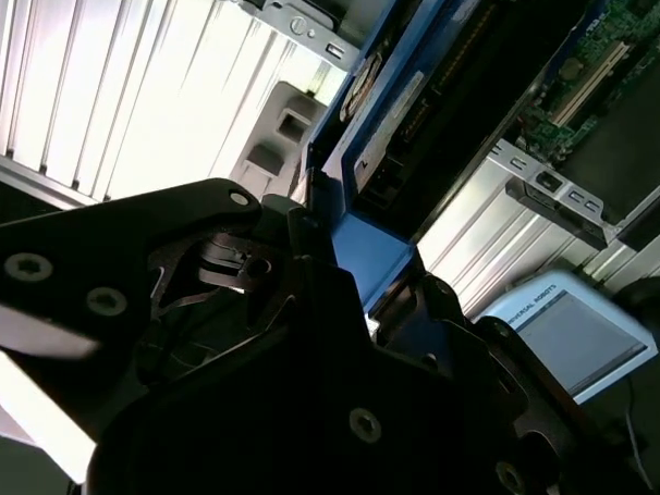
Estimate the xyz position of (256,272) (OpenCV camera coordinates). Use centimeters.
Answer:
(-1.9, 0.6, 11.1)

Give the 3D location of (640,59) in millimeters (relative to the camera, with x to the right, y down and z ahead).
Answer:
(292, -177, 403)

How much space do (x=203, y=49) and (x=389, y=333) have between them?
40.7 cm

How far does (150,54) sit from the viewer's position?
0.436 metres

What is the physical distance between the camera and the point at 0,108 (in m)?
0.471

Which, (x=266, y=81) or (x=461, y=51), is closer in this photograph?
(x=461, y=51)

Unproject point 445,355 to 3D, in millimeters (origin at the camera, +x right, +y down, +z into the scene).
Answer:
(26, 24, 97)

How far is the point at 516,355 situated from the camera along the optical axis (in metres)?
0.116

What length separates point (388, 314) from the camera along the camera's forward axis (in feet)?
0.436

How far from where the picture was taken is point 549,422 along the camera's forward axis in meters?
0.103

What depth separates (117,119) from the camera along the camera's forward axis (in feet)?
1.554

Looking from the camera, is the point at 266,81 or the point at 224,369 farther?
the point at 266,81

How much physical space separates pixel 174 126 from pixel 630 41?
1.509 ft

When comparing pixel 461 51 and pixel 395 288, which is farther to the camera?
pixel 395 288

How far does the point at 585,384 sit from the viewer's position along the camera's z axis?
608 mm

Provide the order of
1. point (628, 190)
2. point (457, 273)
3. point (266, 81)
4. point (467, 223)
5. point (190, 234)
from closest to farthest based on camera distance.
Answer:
point (190, 234) → point (628, 190) → point (266, 81) → point (467, 223) → point (457, 273)

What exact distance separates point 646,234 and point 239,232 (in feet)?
1.118

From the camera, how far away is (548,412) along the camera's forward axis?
4.11 inches

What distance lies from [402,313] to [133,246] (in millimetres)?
78

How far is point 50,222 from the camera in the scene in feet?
0.247

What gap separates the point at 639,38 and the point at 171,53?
1.473 ft

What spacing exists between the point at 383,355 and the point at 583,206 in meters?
0.296

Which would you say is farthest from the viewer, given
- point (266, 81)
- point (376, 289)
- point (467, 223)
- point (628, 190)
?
point (467, 223)
